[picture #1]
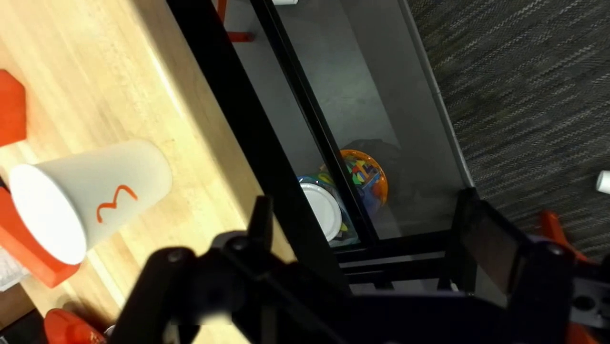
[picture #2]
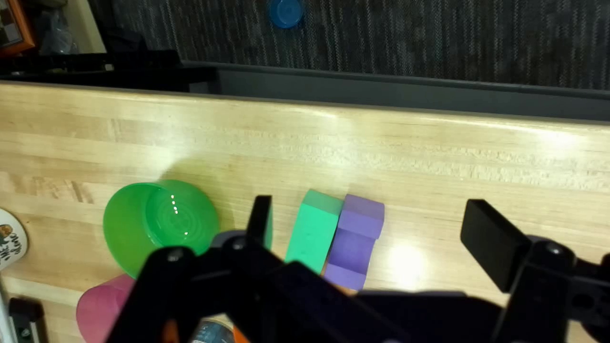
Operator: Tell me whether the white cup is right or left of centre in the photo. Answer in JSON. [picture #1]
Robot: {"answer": "left"}
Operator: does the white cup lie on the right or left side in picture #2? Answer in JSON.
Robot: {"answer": "left"}
